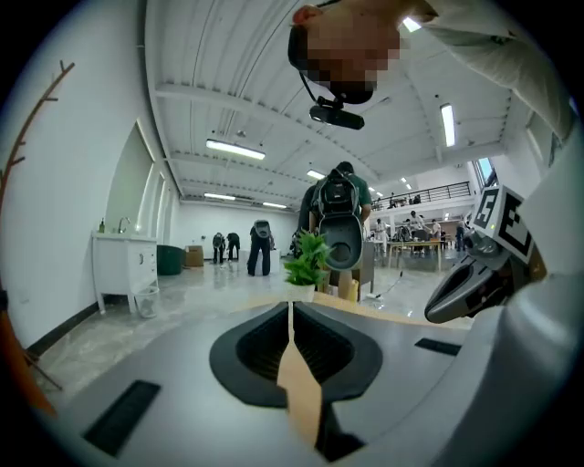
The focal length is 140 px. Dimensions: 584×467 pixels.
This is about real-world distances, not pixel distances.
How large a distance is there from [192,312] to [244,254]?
9.241 feet

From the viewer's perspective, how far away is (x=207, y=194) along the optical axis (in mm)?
4499

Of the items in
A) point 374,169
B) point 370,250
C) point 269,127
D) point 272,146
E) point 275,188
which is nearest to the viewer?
point 370,250

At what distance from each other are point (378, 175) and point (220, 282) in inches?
202.22

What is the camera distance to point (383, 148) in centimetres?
250.7

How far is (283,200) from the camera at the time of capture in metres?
5.46

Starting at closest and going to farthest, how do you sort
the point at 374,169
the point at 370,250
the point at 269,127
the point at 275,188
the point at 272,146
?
the point at 370,250 < the point at 269,127 < the point at 272,146 < the point at 374,169 < the point at 275,188

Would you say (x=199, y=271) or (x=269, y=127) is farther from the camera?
(x=199, y=271)

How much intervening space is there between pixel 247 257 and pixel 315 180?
331.8 cm

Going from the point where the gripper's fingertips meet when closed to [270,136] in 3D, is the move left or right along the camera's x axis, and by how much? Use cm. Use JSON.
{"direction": "left", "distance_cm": 40.7}

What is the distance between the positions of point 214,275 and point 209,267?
1.17m

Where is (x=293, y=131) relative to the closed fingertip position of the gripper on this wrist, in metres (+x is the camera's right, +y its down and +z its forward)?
(0.045, -1.887, 2.001)

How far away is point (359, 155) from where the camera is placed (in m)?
2.91

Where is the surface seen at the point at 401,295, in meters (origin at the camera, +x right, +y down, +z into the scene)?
(1.591, 0.873, 1.557)

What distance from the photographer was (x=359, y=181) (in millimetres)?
1156

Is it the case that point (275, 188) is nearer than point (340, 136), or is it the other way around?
point (340, 136)

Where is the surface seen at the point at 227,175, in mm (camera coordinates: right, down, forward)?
(-1963, -1866, 3912)

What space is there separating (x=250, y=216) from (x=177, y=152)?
3.35 metres

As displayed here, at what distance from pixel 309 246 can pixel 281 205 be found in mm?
5442

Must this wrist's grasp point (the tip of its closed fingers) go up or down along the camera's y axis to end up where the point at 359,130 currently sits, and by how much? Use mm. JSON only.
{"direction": "up", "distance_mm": 2074}

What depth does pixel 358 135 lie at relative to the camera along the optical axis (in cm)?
225.9

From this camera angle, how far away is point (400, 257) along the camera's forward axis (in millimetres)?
3485

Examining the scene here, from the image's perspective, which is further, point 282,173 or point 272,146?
point 282,173

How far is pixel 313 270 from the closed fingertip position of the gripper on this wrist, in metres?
0.44

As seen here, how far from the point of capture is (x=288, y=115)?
190.3 centimetres

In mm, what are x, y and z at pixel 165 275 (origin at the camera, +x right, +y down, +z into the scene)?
(-2670, 880, 2292)

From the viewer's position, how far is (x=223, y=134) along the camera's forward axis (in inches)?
88.27
